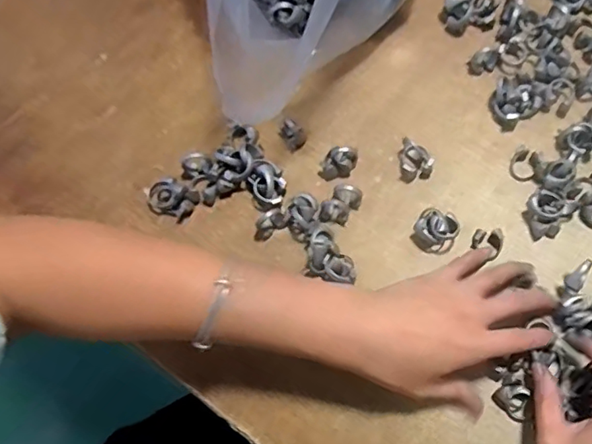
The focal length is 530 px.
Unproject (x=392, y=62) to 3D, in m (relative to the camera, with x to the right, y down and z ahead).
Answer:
(0.085, -0.130, 0.452)

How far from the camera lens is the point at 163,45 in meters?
0.498

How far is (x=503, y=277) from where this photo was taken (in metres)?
0.352

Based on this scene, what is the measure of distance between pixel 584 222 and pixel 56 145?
1.376ft

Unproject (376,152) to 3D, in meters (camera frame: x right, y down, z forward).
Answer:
(0.068, -0.054, 0.430)

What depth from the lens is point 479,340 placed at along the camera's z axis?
0.317 m

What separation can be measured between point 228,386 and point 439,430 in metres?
0.158

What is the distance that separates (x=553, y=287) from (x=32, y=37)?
18.45 inches

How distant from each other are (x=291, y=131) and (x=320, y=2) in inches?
3.87

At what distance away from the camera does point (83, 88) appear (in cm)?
49.3

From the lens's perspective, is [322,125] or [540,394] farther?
[322,125]

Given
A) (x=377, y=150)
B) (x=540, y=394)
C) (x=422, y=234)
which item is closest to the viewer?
(x=540, y=394)

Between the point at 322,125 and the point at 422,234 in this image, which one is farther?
the point at 322,125

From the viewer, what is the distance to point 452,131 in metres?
0.425

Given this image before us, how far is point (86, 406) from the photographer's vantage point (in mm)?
868

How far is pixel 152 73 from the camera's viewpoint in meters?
0.491

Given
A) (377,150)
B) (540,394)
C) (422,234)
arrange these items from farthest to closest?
(377,150) → (422,234) → (540,394)

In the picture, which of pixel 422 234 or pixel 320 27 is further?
pixel 320 27

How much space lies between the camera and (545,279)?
368 mm

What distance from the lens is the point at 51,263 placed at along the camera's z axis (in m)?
0.312

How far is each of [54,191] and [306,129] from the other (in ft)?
0.656

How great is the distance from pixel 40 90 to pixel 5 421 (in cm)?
52.9

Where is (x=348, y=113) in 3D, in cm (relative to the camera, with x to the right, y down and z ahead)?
(4.7, -8.5, 44.5)
